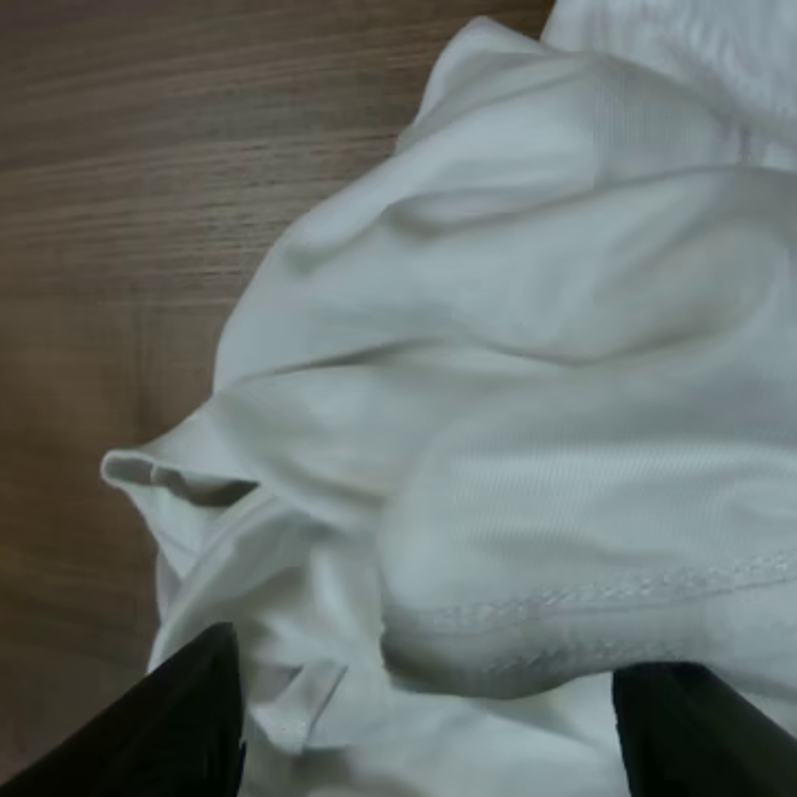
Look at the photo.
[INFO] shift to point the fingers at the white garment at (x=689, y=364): 33 mm to the right; 35 mm up
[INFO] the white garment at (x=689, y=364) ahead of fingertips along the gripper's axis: 18 mm
